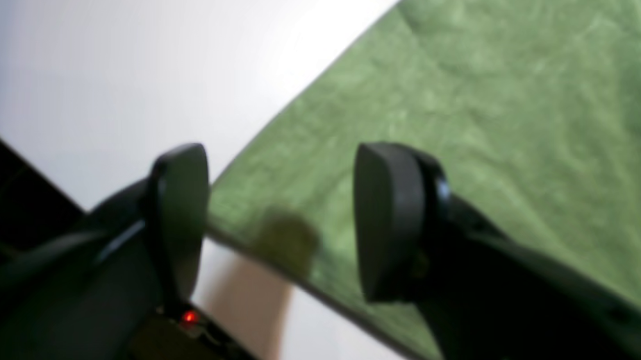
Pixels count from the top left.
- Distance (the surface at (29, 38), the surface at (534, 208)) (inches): 9
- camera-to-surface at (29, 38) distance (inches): 5
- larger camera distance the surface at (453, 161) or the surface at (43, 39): surface at (453, 161)
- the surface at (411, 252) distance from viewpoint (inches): 3
